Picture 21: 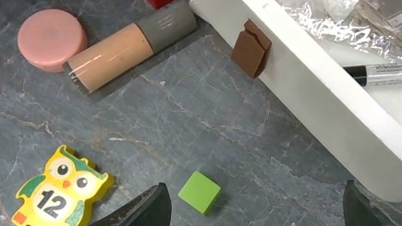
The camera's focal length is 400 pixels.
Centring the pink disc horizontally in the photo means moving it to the right.
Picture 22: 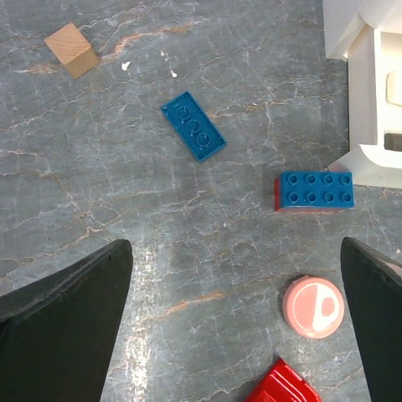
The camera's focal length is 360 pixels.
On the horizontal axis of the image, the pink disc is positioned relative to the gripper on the right.
